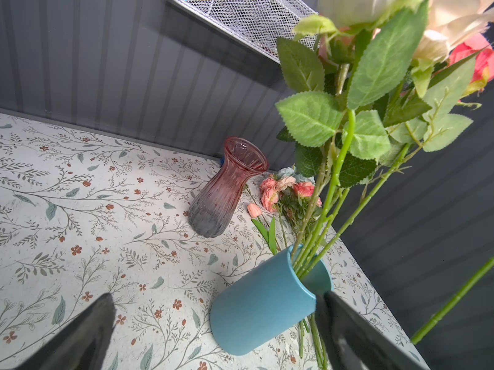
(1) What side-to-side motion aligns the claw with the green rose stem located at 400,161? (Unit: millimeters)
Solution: Seen from the wrist camera, the green rose stem located at 400,161 is offset from the fingertips by 207 mm right.
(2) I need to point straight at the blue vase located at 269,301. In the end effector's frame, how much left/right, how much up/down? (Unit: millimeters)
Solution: The in-plane displacement from the gripper axis to the blue vase located at 269,301 amounts to 70 mm right and 160 mm down.
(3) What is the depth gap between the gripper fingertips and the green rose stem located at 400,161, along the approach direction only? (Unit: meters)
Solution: The forward distance from the fingertips along the gripper's pointing direction to the green rose stem located at 400,161 is 0.154 m.
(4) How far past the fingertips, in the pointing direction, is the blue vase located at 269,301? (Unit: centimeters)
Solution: The gripper's remaining advance to be level with the blue vase located at 269,301 is 11.7 cm.
